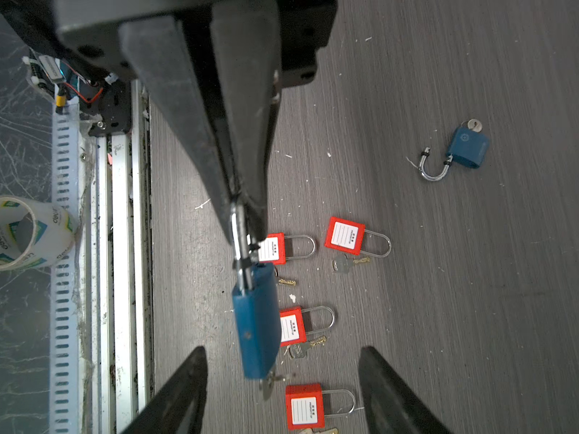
is the gripper right of the blue padlock near (x=256, y=326)
(a) Yes (b) No
=> a
Project the fingertip-to-blue padlock near (x=256, y=326) vector onto the approach axis: how long is it?
=> 7 mm.
vertical distance from gripper axis to the blue padlock near (x=256, y=326) (gripper frame)?
=> 8 mm up.
